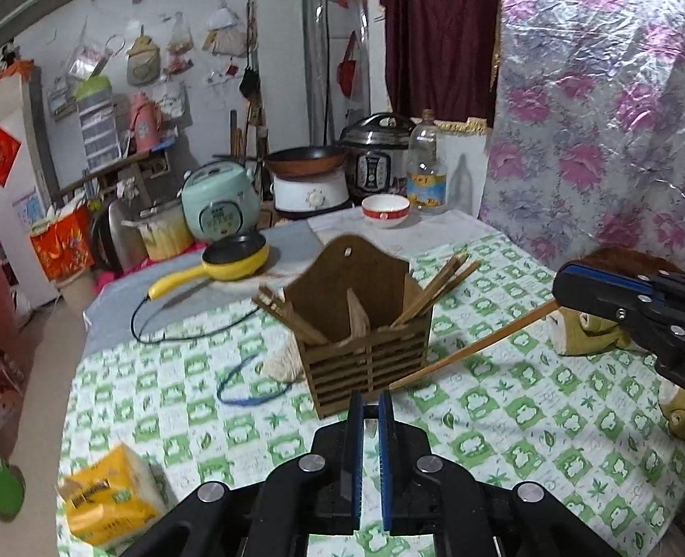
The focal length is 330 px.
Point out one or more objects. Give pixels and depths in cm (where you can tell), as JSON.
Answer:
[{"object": "red-rimmed bowl", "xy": [385, 209], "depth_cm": 78.7}, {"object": "brown wooden utensil holder", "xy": [370, 360], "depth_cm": 33.9}, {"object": "yellow tissue pack", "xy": [105, 498]}, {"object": "yellow electric pan", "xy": [237, 260], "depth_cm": 64.2}]

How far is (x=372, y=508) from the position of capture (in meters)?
0.265

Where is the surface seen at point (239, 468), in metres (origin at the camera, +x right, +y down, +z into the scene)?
(-0.123, 0.210, 0.311)

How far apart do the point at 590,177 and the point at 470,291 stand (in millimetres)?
372

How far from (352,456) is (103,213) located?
100.3cm

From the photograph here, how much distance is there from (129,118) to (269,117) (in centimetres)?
95.1

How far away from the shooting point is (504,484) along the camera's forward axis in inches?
10.31

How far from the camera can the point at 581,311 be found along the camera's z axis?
12.5 centimetres

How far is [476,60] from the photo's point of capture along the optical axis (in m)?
0.615

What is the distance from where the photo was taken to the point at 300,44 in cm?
177.4

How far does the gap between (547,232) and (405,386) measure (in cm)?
56.7

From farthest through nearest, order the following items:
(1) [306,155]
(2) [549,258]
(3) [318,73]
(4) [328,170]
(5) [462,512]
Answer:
(3) [318,73], (1) [306,155], (4) [328,170], (2) [549,258], (5) [462,512]

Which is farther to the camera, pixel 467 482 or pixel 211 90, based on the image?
pixel 211 90

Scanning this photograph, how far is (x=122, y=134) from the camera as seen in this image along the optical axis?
1.545 m

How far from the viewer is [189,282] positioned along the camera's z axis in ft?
2.046

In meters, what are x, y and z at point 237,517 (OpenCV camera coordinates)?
(-0.027, 0.055, 0.059)

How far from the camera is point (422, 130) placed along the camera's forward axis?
30.69 inches

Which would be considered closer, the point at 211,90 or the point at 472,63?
the point at 472,63
